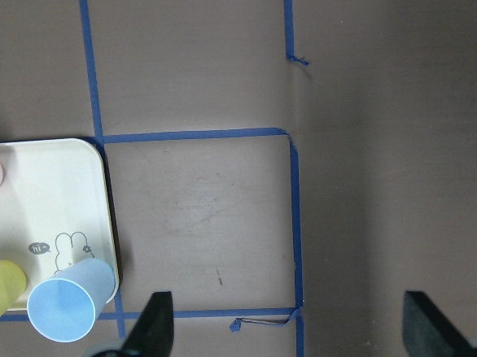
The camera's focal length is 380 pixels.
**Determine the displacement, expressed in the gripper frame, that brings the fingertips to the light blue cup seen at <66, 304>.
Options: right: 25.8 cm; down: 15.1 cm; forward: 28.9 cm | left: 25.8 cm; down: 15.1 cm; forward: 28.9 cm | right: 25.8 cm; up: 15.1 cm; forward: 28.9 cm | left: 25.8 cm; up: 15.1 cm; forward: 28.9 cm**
left: 25.8 cm; down: 15.1 cm; forward: 28.9 cm

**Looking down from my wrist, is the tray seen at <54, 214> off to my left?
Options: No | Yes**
Yes

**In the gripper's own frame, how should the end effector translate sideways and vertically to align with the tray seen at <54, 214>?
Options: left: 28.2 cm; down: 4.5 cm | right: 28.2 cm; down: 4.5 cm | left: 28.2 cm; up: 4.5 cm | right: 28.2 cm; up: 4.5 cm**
left: 28.2 cm; down: 4.5 cm

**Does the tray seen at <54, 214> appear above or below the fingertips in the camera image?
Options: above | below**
above

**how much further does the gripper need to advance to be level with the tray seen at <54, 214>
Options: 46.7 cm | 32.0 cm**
32.0 cm

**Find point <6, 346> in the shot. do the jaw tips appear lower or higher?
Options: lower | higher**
higher

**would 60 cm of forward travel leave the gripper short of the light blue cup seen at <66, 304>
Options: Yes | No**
No

